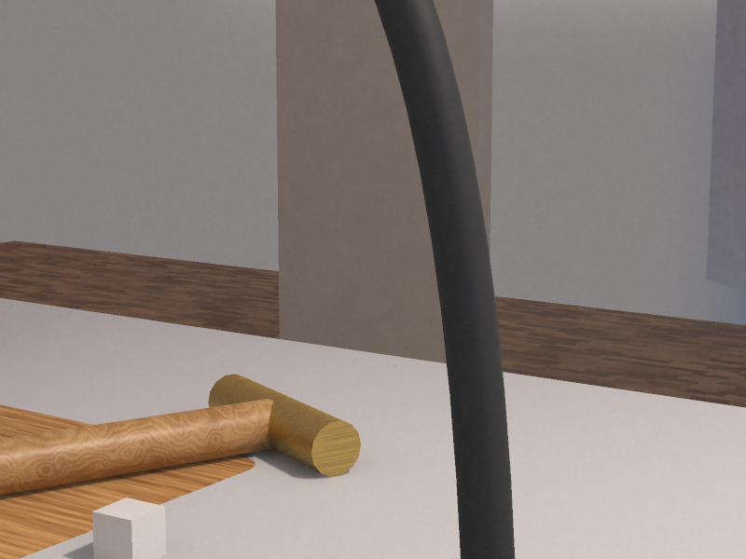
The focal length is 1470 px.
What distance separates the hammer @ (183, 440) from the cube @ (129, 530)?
Straight line: 12.5 centimeters.

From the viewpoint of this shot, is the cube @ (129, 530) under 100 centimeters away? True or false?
true

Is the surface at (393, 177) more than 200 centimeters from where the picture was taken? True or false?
true

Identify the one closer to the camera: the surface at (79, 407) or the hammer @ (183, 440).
Should be the hammer @ (183, 440).

